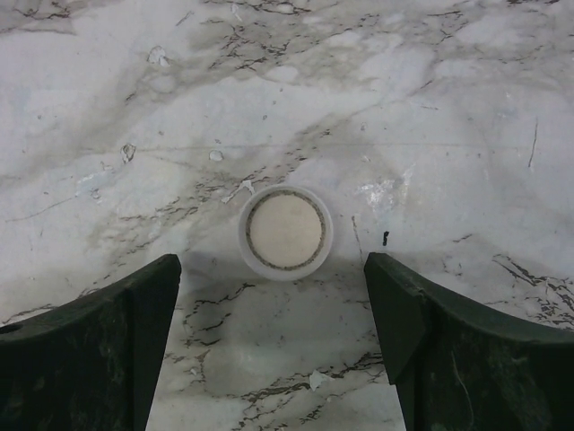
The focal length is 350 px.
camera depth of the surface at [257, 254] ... 15.7 centimeters.
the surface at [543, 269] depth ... 14.7 centimeters.
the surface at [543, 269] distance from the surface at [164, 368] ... 17.2 centimeters.
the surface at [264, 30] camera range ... 15.5 centimeters.
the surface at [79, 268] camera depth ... 16.4 centimeters.
